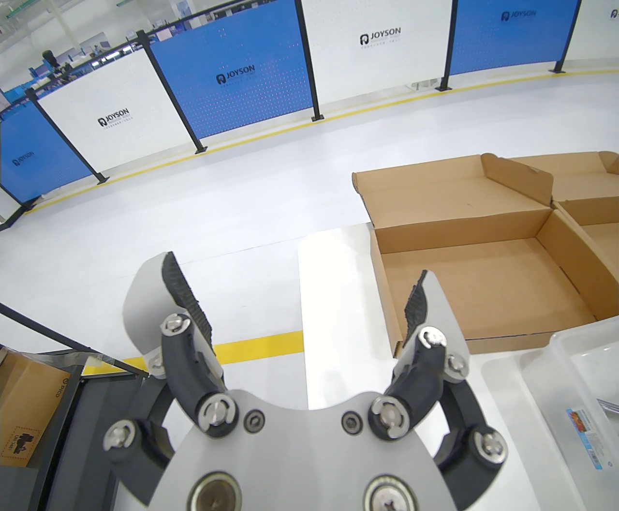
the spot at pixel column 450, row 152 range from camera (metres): 1.72
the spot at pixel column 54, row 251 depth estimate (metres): 2.00
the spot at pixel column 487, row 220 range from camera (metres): 0.41
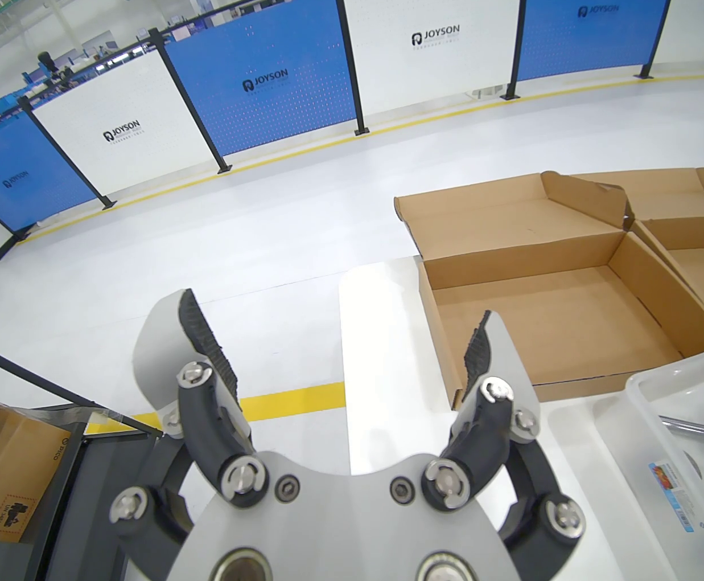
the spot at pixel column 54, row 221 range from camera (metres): 2.79
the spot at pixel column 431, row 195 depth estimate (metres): 0.59
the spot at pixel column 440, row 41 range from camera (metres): 2.24
